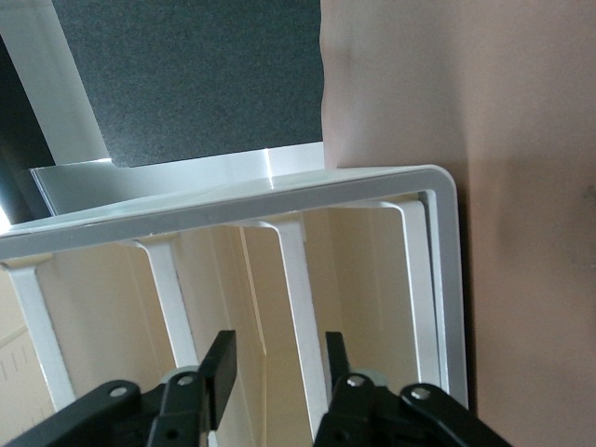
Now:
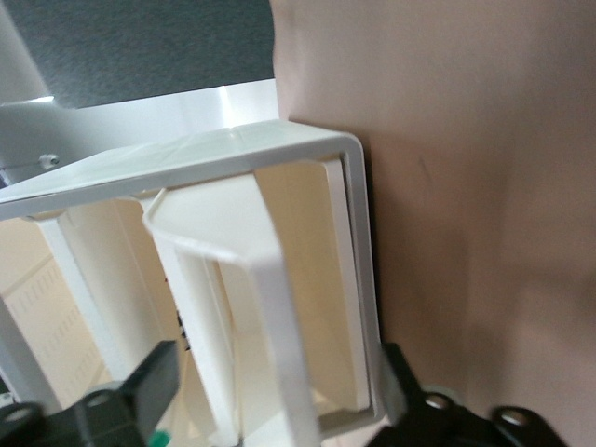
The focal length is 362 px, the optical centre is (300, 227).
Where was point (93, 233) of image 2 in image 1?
[90, 288]
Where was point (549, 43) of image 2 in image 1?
out of view
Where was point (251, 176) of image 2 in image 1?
[298, 220]
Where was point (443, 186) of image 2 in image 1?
out of view
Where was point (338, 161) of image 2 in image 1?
[417, 202]
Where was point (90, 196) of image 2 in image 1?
[82, 239]
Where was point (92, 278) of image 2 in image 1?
[76, 351]
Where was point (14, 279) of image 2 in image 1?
out of view
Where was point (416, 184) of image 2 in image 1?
[578, 233]
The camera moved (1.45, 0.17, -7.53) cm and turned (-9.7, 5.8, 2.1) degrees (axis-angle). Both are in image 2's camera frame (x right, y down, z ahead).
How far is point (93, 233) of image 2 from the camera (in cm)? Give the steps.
Same point in image 1: (90, 288)
Lens distortion: small
Without the rotation = (90, 288) rotated by (9.7, -5.8, -2.1) degrees = (43, 237)
Shift in x = 43 − 93 = -50 px
Pixels from centre = 43 − 300 = -257 px
Depth = (focal length × move right − pixels from centre × move ahead) ÷ shift = (362 × 1.45 − (-257) × (-7.53)) ÷ (-50) = (524.9 − 1935.21) ÷ (-50) = -1410.31 ÷ (-50) = 28.2 cm
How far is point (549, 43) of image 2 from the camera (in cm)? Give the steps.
Same point in image 1: out of view, so can't triangulate
Depth ≈ 10.3 cm
